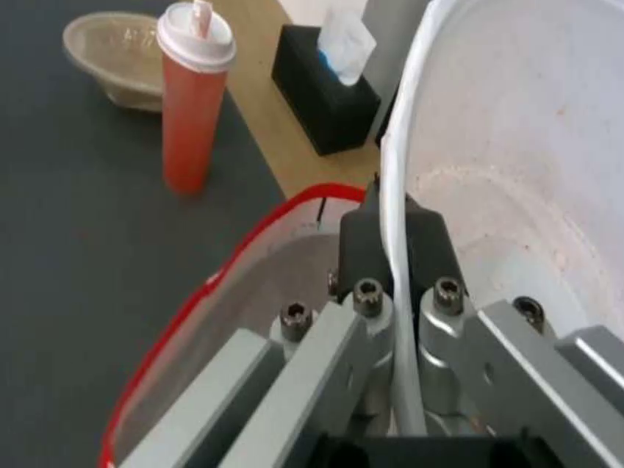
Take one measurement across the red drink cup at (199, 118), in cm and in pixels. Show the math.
Real span ≈ 19.3 cm
Opposite edges: (196, 34), (202, 187)
Span in pixels = √((202 - 196)² + (187 - 34)²) = 153 px
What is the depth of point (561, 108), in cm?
19.1
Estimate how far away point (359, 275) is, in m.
0.101
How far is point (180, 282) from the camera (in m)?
0.452
